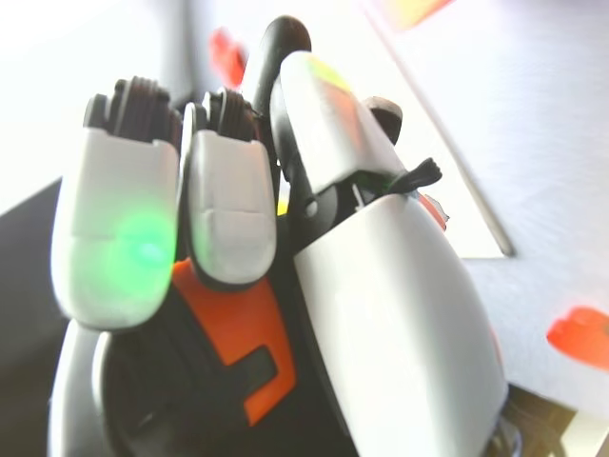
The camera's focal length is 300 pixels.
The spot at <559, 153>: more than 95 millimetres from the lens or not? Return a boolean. True
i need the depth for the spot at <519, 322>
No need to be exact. 29 centimetres
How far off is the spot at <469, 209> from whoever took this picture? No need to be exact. 25 centimetres
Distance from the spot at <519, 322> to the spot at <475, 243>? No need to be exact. 10 centimetres
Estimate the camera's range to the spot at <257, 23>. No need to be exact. 30 centimetres
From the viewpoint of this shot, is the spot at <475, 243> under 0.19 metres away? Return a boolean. False
